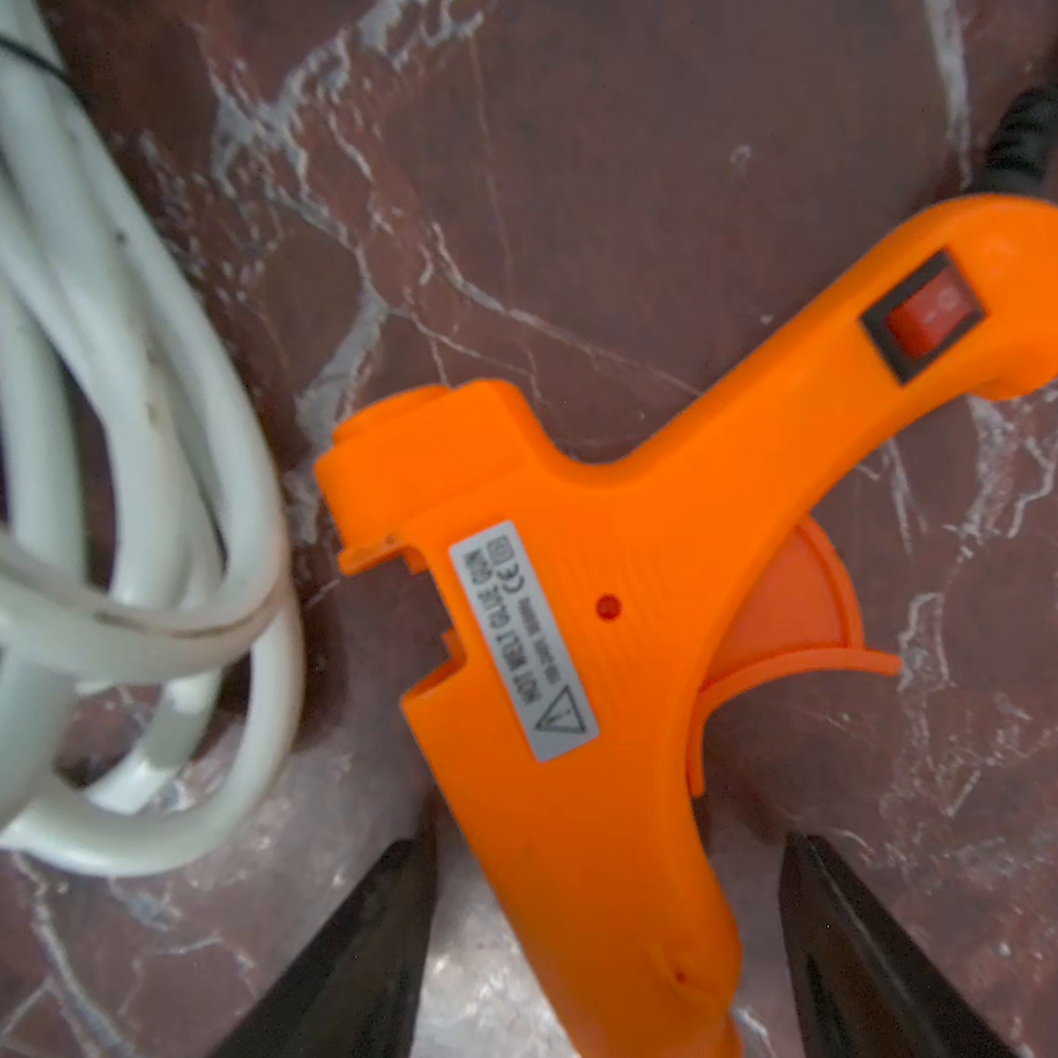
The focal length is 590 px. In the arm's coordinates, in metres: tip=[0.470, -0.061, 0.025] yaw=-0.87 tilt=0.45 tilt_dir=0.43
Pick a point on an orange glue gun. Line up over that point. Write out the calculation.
Orange glue gun: at (586, 640)
Going straight down, the gripper lands at: (607, 861)
Offset right in the picture ≈ -0.005 m
Offset up in the picture ≈ 0.037 m
Picture right, in the arm's axes = (cos(yaw), sin(yaw)) = (cos(-0.87), sin(-0.87)) = (0.645, -0.764)
Picture up, in the arm's axes = (-sin(yaw), cos(yaw)) = (0.764, 0.645)
Move = offset right × picture right + offset up × picture up = -0.005 × (0.645, -0.764) + 0.037 × (0.764, 0.645) = (0.025, 0.028) m
Goal = tip + move = (0.470, -0.061) + (0.025, 0.028) = (0.495, -0.033) m
Length of the move = √(0.025² + 0.028²) = 0.038 m
Lined up before moving (within 0.02 m)? 0.038 ≥ 0.02, so no
